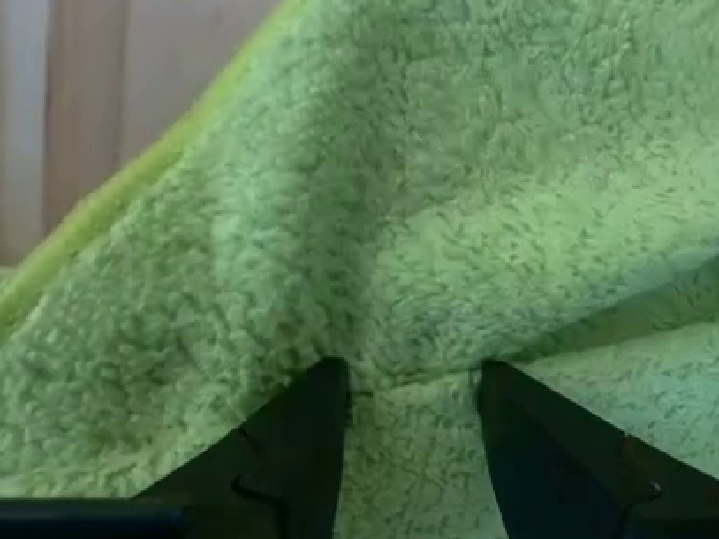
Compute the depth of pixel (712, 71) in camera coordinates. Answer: 11 cm
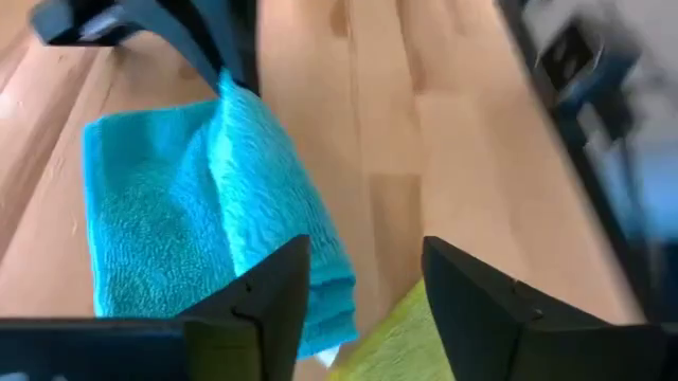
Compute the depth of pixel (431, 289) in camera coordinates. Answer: 10 cm
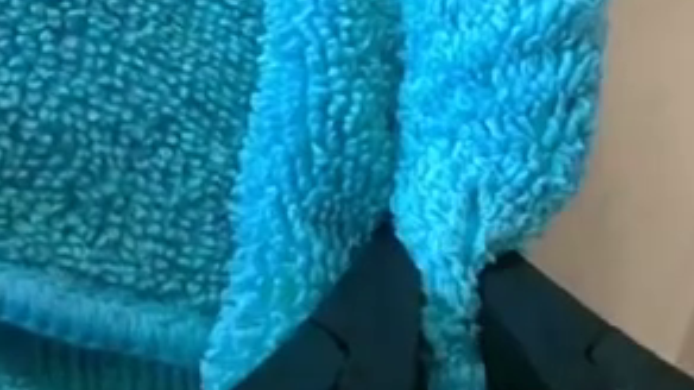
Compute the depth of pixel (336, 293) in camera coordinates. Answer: 8 cm
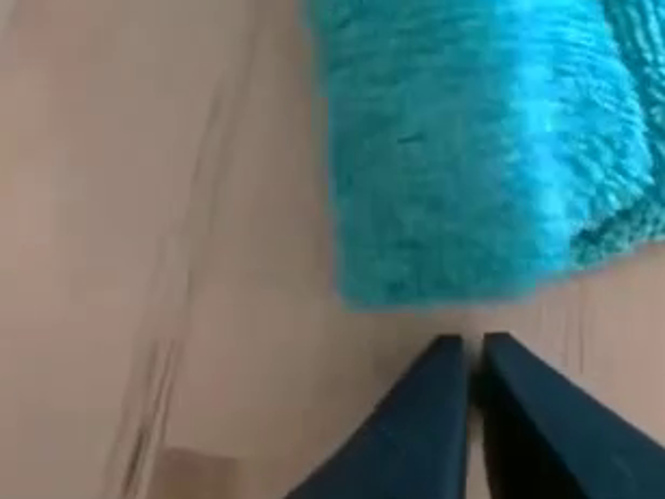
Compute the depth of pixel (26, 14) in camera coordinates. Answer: 12 cm
